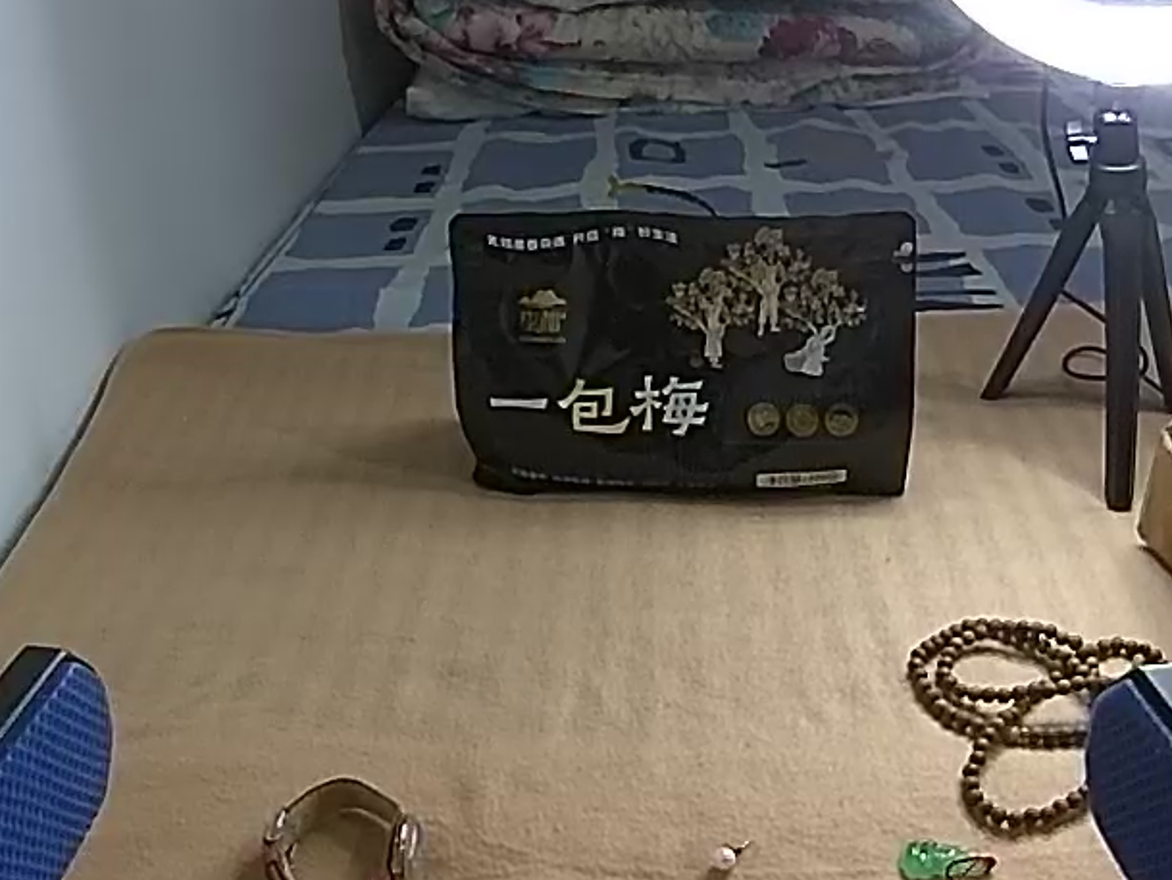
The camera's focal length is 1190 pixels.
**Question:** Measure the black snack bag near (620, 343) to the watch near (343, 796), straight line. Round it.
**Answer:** 11 in.

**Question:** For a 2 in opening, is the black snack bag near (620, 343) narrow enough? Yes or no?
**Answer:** No.

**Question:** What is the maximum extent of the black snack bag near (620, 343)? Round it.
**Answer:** 9 in.

